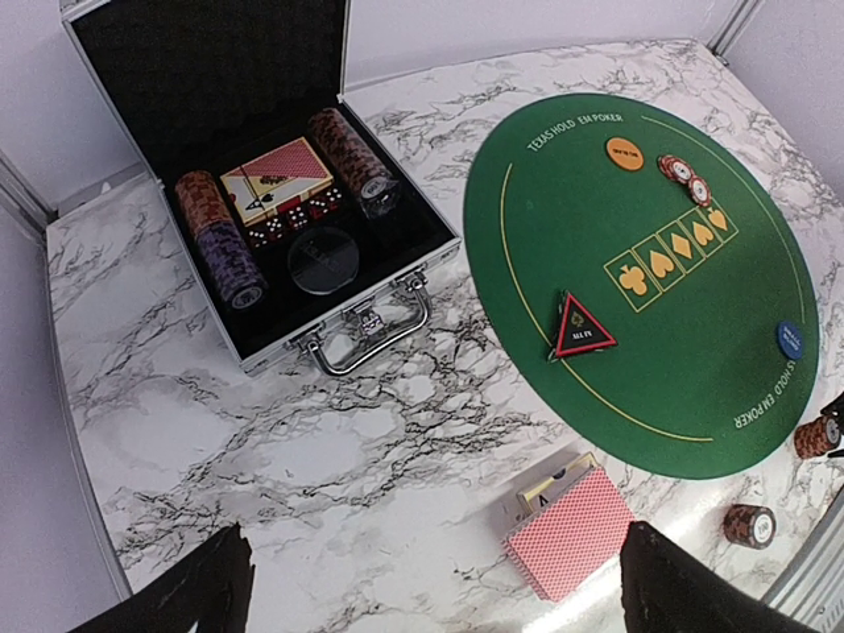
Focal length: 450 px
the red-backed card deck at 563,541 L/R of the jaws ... right
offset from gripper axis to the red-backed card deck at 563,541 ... right: 93 mm, down: 169 mm
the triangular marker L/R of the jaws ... right
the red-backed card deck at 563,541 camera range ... 281 mm
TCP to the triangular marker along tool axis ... 270 mm
